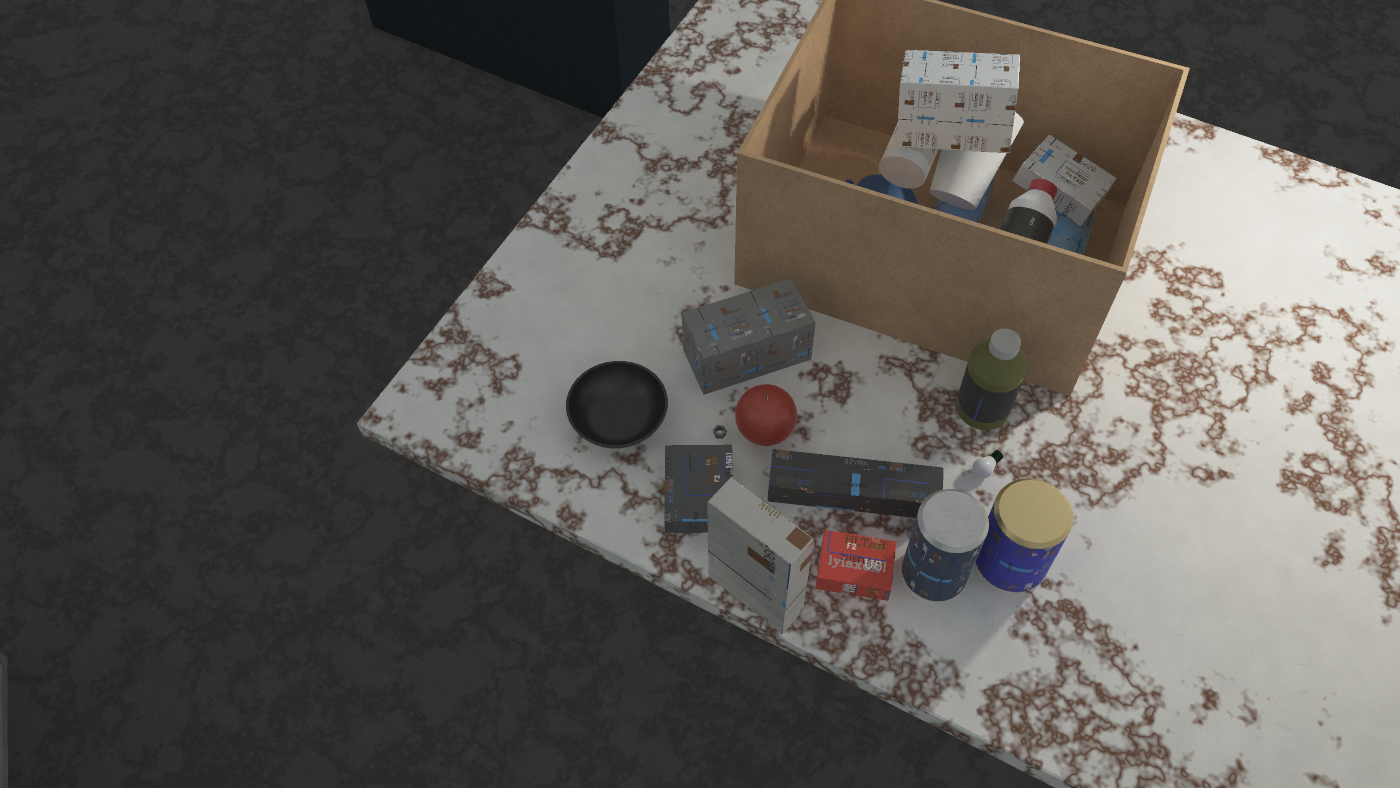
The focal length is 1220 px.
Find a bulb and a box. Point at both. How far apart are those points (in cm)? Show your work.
Bulb: pixel (986, 464), depth ≈ 127.8 cm
Box: pixel (1067, 177), depth ≈ 138.3 cm
Difference in the image plane ≈ 33.9 cm
Depth difference = 138.3 - 127.8 = 10.5 cm
Total distance = sqrt(difference in the image plane^2 + depth difference^2) = sqrt(33.9^2 + 10.5^2) = 35.5 cm
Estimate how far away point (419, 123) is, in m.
2.712
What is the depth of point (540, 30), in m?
2.584
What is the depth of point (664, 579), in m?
1.238
